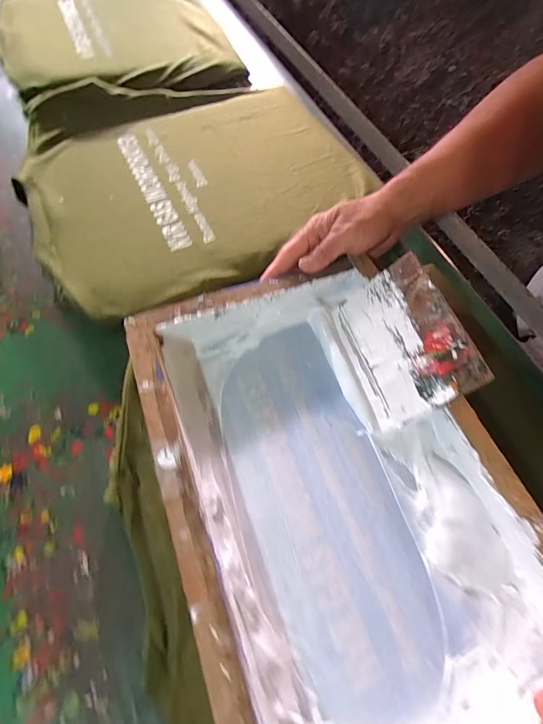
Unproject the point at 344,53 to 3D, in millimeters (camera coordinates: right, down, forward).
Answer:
(296, -1227, 1291)

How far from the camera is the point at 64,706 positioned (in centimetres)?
30.8

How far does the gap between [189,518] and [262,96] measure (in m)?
0.680

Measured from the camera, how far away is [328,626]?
29.3cm

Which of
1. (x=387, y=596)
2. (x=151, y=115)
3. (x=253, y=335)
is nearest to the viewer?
(x=387, y=596)

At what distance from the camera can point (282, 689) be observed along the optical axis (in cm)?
28.0

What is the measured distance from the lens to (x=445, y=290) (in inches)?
17.24

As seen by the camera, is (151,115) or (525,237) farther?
(525,237)

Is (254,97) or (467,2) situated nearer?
(254,97)

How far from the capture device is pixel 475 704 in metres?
0.270

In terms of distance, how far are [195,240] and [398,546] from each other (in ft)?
1.318

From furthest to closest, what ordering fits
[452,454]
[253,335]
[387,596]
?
[253,335] → [452,454] → [387,596]

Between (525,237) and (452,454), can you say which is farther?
(525,237)

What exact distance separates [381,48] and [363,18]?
256 mm

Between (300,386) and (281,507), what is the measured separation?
0.381 ft

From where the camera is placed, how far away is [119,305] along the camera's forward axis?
0.421 meters

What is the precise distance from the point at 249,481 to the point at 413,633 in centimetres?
17.4

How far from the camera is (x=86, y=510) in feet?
1.201

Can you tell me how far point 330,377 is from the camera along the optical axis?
38.0 cm

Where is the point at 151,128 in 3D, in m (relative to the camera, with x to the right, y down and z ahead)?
(-0.189, -0.384, 0.575)

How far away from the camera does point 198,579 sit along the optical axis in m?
0.274

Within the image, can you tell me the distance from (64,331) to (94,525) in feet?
0.719

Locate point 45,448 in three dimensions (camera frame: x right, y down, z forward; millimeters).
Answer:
(-220, 82, 391)
